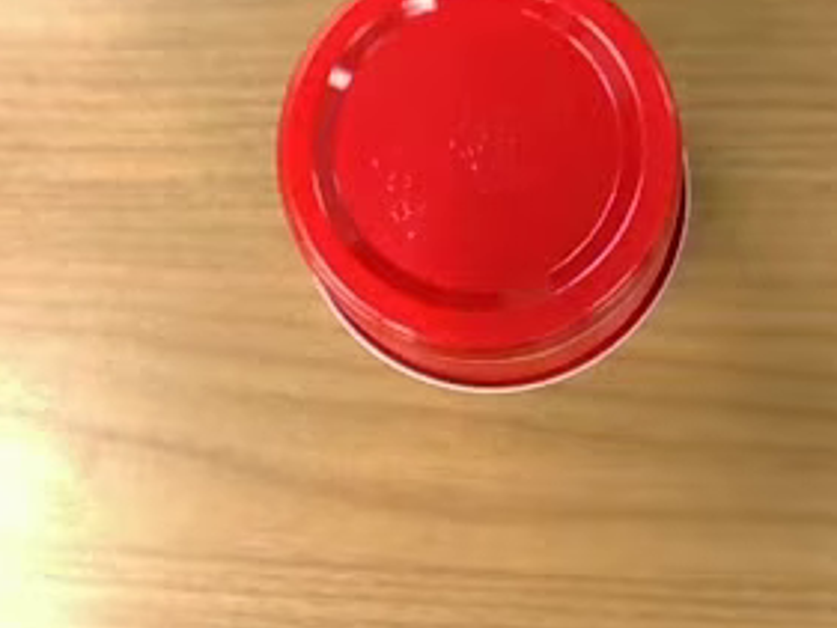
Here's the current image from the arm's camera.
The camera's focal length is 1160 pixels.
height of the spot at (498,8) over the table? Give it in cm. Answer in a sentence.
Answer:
Its height is 11.4 cm.
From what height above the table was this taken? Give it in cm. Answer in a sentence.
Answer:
The camera is at 29.0 cm.
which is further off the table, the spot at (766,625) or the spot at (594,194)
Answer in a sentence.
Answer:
It's the spot at (594,194).
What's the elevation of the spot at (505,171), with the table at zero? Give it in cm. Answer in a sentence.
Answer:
Its height is 11.3 cm.
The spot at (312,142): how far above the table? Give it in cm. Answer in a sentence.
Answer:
It's 11.3 cm up.
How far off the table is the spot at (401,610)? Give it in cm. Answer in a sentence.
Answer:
It's 0.0 cm up.
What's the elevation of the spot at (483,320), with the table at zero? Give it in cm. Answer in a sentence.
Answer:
It's 11.4 cm up.
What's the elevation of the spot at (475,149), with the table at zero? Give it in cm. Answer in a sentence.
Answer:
Its height is 11.3 cm.
